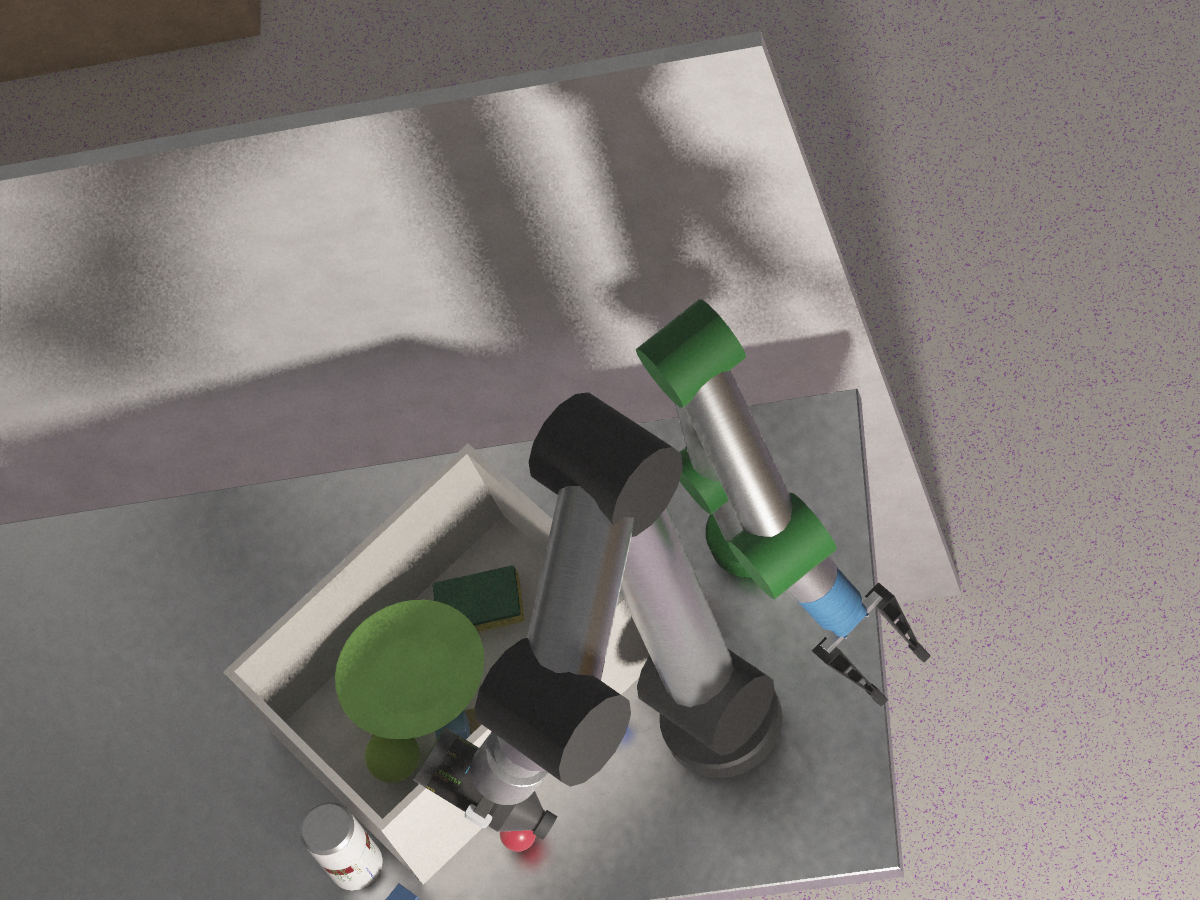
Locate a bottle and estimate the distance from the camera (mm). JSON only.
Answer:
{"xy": [462, 791], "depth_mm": 3956}

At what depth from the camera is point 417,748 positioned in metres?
4.391

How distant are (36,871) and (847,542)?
1063 millimetres

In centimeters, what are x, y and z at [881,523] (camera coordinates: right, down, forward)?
(38.7, 10.1, 507.2)

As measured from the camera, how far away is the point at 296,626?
438.5cm

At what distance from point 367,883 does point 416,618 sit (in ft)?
1.056

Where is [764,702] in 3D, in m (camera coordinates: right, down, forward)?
(0.190, 0.292, 4.267)

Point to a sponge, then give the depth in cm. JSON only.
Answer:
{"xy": [484, 597], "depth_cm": 448.1}

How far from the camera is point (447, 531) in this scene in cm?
448.9

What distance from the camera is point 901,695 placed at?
522.3 centimetres

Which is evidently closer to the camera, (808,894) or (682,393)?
(682,393)

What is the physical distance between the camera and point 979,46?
570.3cm

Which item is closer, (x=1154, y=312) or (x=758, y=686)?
(x=758, y=686)

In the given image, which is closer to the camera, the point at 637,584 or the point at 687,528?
the point at 637,584

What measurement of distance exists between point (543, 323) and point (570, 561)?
33.72 inches

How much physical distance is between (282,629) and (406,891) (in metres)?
0.343

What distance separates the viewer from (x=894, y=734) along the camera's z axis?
5.197m

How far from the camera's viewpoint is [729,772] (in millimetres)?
4305

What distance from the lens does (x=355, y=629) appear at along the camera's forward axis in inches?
174.34
